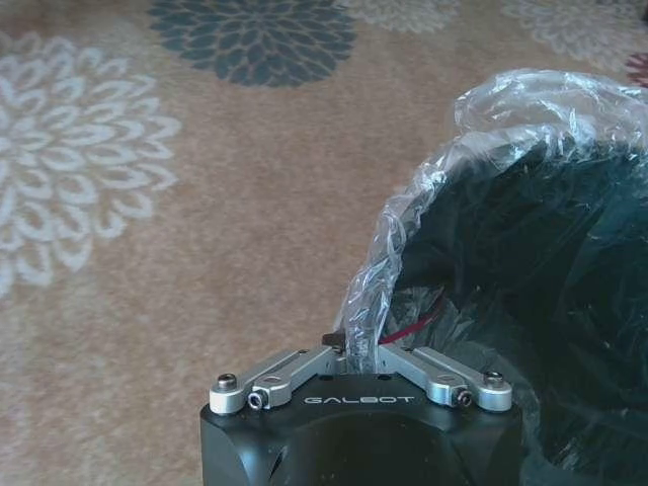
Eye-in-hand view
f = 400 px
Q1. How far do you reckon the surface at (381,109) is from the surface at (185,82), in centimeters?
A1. roughly 32.0 centimeters

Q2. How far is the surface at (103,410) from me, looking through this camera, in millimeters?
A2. roughly 395 millimeters

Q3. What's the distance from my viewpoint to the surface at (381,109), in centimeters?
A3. roughly 67.8 centimeters

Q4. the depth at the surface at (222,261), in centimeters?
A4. roughly 49.4 centimeters

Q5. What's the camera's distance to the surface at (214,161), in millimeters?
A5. roughly 563 millimeters

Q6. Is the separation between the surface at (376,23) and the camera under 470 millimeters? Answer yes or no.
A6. no

